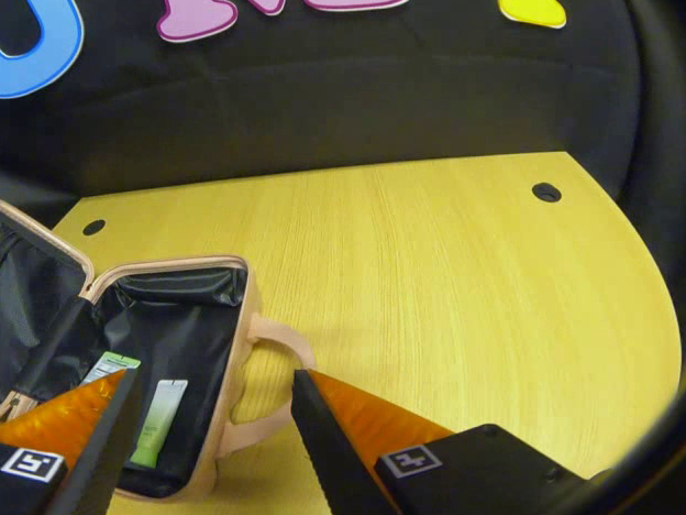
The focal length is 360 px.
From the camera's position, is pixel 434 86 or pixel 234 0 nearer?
pixel 234 0

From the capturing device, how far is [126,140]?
50.6 centimetres

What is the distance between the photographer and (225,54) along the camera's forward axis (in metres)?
0.408

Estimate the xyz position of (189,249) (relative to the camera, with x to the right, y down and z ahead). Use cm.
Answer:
(-24.1, -1.3, 51.8)

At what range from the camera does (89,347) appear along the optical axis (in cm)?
33.7

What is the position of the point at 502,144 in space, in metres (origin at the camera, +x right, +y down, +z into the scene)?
(0.328, -0.219, 0.600)

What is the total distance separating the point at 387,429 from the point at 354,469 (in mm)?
22

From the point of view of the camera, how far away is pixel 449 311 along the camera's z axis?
0.414 metres

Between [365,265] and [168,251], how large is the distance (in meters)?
0.312

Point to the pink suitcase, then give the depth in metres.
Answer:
(73, 336), 0.316 metres

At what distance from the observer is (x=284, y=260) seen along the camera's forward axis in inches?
19.38

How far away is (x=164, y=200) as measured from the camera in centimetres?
62.3

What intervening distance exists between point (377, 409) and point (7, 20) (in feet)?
2.278

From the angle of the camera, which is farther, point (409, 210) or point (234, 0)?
point (409, 210)

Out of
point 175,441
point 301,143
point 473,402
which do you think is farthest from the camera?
point 301,143

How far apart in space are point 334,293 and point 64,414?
373 mm

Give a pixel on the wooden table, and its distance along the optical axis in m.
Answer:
(434, 280), 0.451 m

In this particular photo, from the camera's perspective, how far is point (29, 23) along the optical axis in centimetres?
25.2

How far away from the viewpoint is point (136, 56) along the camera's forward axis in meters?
0.375
